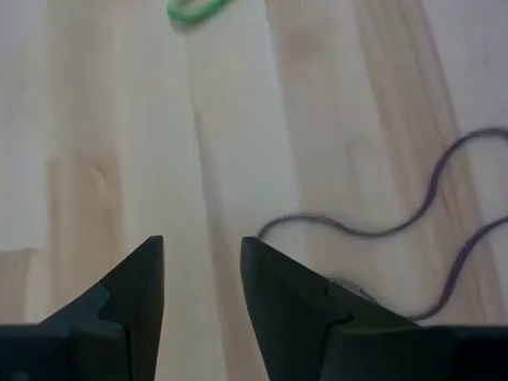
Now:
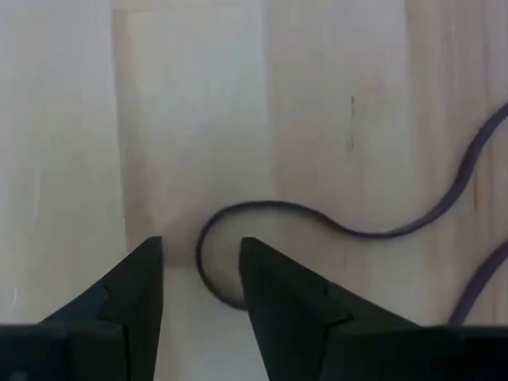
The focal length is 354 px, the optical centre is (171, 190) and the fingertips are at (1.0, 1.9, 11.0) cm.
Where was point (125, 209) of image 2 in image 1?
[208, 228]
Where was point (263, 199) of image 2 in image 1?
[296, 214]
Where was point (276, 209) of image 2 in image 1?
[307, 221]
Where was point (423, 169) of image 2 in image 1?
[402, 189]
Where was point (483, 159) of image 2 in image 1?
[445, 180]
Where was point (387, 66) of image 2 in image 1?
[366, 126]
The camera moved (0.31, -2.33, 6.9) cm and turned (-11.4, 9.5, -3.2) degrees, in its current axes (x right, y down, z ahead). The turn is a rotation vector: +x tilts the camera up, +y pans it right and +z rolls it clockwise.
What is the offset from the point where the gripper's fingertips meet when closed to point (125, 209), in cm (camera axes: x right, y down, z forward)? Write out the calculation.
Match in image 1: (208, 228)
Lens distortion: small
Corrected for the turn = (208, 228) rotated by (11.4, -9.5, 3.2) degrees = (149, 158)
Shift in y = 158 − 209 = -51 px
Pixels from centre = 158 − 190 = -32 px
Depth = (focal length × move down − pixels from centre × move ahead) ÷ shift = (354 × (-2.33) − (-32) × 6.9) ÷ (-51) = (-824.82 − (-220.8)) ÷ (-51) = -604.02 ÷ (-51) = 11.8 cm
Right of the camera = (x − centre x) × depth ÷ focal length = (125 − 171) × 11.8 ÷ 354 = -1.5 cm
Down from the camera = (y − centre y) × depth ÷ focal length = (209 − 190) × 11.8 ÷ 354 = 0.6 cm
Offset = (right, down, depth) − fingertips = (-1.5, 0.6, 11.8) − (1.0, 1.9, 11.0) = (-2.5, -1.3, 0.8) cm
Would the fingertips close on that exact spot? maybe
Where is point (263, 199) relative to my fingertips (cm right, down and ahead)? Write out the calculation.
Match in image 1: (296, 214)
Lens distortion: small
Corrected for the turn = (296, 214) rotated by (11.4, -9.5, 3.2) degrees = (234, 149)
Shift in y = 149 − 199 = -50 px
Pixels from centre = 149 − 190 = -41 px
Depth = (focal length × move down − pixels from centre × move ahead) ÷ shift = (354 × (-2.33) − (-41) × 6.9) ÷ (-50) = (-824.82 − (-282.9)) ÷ (-50) = -541.92 ÷ (-50) = 10.8 cm
Right of the camera = (x − centre x) × depth ÷ focal length = (263 − 171) × 10.8 ÷ 354 = 2.8 cm
Down from the camera = (y − centre y) × depth ÷ focal length = (199 − 190) × 10.8 ÷ 354 = 0.3 cm
Offset = (right, down, depth) − fingertips = (2.8, 0.3, 10.8) − (1.0, 1.9, 11.0) = (1.8, -1.6, -0.2) cm
Would the fingertips close on that exact spot? maybe
